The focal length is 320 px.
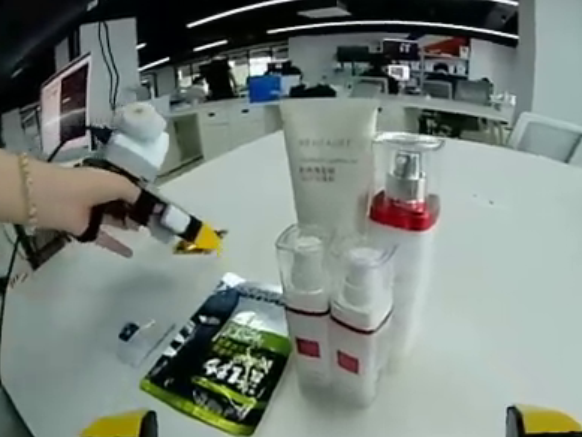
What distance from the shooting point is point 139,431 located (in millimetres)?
76

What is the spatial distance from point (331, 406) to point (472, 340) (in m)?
0.136

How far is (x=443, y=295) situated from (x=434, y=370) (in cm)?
9.7

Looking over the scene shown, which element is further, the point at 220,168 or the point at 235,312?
the point at 220,168

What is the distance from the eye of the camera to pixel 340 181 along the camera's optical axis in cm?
19.3

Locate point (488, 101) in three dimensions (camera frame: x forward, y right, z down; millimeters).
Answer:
(3093, 2268, -1531)

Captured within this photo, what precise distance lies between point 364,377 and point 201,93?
4.531 m

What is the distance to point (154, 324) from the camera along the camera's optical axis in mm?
294

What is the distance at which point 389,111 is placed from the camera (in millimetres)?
2212

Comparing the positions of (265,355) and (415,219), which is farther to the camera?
(265,355)

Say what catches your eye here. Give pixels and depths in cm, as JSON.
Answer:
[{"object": "white tube", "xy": [328, 160], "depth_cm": 19.1}, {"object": "green-black sachet", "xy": [222, 365], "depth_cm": 23.3}, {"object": "red-collared pump bottle", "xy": [403, 258], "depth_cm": 17.4}, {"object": "small white card", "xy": [142, 341], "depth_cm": 27.1}]

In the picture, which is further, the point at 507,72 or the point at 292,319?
the point at 507,72

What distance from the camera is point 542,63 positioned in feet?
5.698

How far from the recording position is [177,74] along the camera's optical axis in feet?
18.025

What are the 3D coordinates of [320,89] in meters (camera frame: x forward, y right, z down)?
(2.573, 0.225, -1.126)

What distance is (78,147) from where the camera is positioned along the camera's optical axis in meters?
0.613

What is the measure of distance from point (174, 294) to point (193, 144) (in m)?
3.808

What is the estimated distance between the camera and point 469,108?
235.9cm
